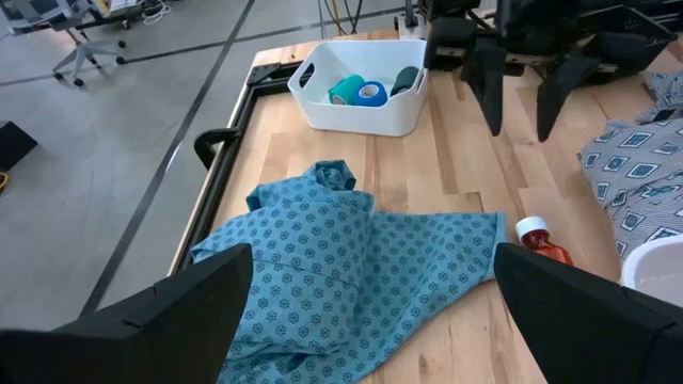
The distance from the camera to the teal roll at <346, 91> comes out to 530 millimetres.
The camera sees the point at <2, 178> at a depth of 2193 millimetres.
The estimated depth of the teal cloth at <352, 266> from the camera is 337 millimetres.
